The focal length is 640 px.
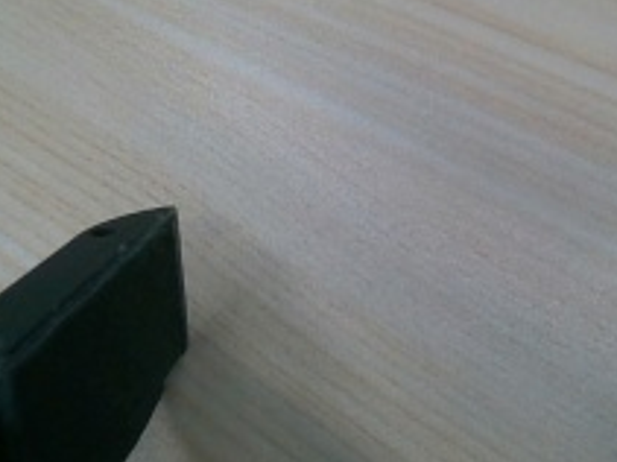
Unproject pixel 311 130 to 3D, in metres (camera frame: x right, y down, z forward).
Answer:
(0.001, -0.019, 0.118)

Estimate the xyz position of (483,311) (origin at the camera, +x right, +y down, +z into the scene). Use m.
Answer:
(0.028, 0.013, 0.100)

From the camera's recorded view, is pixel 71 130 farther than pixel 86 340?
Yes

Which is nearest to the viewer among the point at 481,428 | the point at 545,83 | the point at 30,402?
the point at 30,402

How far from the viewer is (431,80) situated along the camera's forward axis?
119 mm

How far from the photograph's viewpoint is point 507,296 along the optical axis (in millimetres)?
100

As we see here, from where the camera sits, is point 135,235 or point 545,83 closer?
point 135,235

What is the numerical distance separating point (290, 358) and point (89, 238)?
0.038m

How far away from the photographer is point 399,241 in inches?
4.21

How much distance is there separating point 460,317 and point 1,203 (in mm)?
82

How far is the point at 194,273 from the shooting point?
110 mm

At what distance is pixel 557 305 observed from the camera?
0.323ft

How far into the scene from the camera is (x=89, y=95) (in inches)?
5.04

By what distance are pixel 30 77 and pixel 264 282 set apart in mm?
65

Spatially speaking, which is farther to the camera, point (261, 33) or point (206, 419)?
point (261, 33)

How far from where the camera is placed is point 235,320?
0.347 feet

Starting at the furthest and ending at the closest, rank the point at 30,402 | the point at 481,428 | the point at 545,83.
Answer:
1. the point at 545,83
2. the point at 481,428
3. the point at 30,402

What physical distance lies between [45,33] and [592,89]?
110 mm

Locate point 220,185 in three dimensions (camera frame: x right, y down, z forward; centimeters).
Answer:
(-1.5, -0.8, 11.6)

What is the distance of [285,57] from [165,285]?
0.062 meters

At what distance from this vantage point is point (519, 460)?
0.091 metres

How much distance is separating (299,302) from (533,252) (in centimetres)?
3.9

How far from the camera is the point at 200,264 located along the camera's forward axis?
11.1cm
